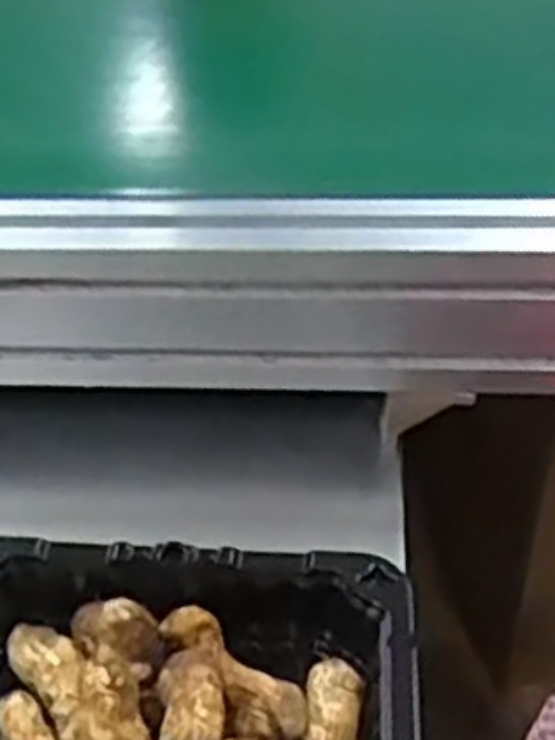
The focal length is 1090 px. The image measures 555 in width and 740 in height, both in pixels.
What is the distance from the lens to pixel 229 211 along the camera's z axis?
18.02 inches

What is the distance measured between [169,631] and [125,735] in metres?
0.050

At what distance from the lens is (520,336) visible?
18.67 inches

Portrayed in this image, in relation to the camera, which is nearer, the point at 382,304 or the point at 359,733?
the point at 359,733

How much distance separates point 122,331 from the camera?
0.486 m

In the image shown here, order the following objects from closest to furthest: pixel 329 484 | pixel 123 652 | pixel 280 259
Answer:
pixel 123 652, pixel 280 259, pixel 329 484

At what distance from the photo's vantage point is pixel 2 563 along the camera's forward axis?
43.2 centimetres

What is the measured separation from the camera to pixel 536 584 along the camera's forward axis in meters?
0.957

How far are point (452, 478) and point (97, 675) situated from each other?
0.591 meters

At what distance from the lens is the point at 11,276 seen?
0.464 meters

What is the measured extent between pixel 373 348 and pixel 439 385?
0.122ft

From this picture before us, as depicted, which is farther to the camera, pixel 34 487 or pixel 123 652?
pixel 34 487

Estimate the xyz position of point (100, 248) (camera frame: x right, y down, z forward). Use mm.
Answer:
(-75, -51, 458)

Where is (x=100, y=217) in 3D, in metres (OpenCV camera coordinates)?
(-0.075, -0.065, 0.460)

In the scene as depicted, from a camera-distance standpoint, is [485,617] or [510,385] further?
[485,617]

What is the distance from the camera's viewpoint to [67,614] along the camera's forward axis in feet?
1.430

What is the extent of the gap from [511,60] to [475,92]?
0.035m

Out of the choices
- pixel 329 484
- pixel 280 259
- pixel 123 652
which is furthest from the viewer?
pixel 329 484

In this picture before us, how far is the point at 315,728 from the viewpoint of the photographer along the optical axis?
1.295 feet

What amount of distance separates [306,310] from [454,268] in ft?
0.214

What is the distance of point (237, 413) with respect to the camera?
1.750 ft

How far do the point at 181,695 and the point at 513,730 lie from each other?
25.34 inches

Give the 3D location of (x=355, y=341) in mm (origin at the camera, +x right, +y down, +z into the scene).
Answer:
(34, -12, 483)
